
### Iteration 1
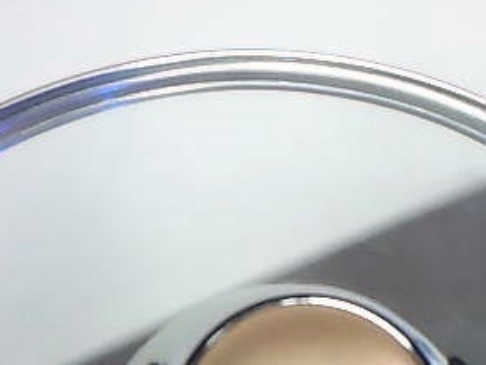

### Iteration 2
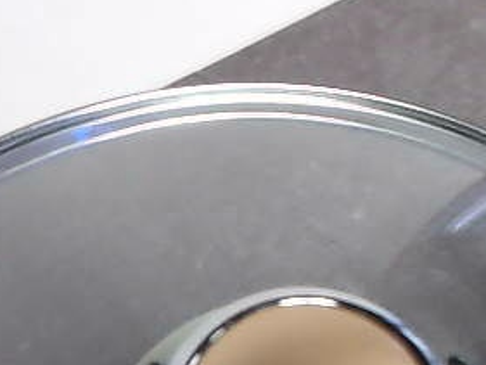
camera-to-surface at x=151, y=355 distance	16.9 centimetres
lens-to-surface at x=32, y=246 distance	19.3 centimetres
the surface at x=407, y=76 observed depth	86.9 centimetres

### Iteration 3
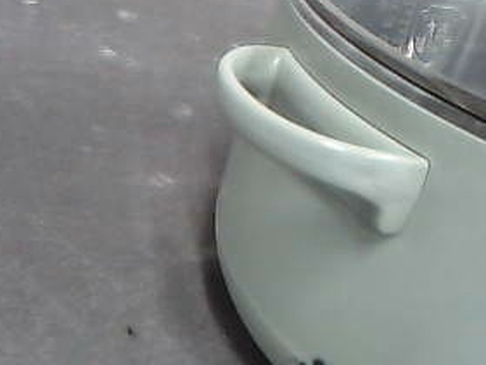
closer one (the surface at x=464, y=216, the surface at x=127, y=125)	The surface at x=464, y=216
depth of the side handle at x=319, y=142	21.8 centimetres
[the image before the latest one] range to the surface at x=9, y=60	76.4 centimetres
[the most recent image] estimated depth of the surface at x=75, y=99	45.7 centimetres
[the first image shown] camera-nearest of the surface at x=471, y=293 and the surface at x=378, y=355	The surface at x=378, y=355
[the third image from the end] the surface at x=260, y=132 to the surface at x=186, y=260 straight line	16.6 centimetres
